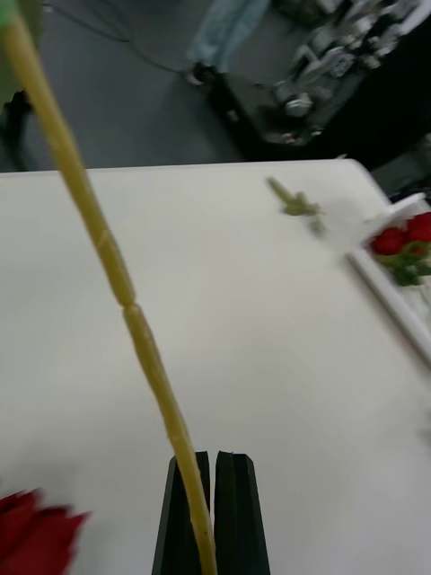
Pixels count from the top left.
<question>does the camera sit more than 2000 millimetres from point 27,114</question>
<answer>No</answer>
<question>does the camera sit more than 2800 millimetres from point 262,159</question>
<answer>No</answer>
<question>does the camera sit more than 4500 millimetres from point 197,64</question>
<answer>No</answer>
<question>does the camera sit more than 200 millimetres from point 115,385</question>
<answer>Yes</answer>
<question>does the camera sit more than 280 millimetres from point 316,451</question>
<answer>Yes</answer>
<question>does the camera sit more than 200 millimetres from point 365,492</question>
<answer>Yes</answer>
